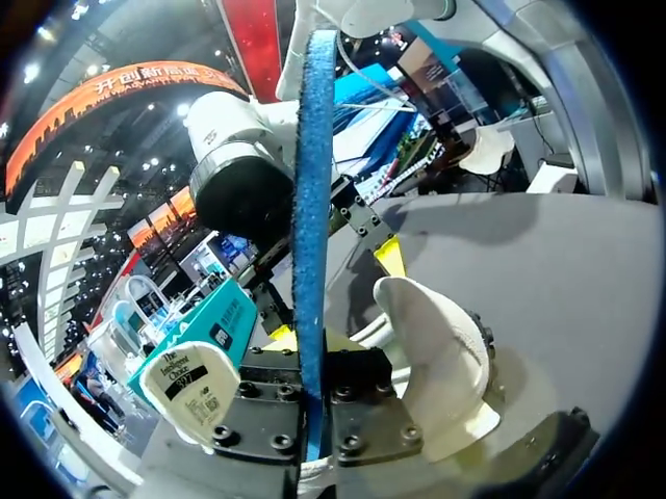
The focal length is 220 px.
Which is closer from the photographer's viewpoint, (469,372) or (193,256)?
(469,372)

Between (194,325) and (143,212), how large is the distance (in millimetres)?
7362

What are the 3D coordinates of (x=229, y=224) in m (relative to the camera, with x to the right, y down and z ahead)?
(-0.073, -0.019, 0.156)

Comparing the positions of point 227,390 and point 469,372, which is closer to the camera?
point 469,372

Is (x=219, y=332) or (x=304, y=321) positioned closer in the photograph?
(x=304, y=321)

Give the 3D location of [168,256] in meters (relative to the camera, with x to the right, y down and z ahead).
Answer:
(-4.754, 0.227, 5.431)

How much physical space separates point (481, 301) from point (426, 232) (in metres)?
0.232

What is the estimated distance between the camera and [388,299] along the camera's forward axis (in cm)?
10.8

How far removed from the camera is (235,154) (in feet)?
0.405

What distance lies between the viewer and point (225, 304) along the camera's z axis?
1.685 ft

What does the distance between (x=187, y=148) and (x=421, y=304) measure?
22.823ft

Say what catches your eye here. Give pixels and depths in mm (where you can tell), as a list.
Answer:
- shoe (442, 352)
- insole (313, 186): 56 mm

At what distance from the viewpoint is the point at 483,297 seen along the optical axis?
18.1 centimetres

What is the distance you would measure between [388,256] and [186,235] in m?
7.057

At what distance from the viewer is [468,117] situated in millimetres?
3352

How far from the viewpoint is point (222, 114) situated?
205mm

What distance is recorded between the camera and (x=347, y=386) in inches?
2.63

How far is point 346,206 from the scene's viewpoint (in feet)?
0.539
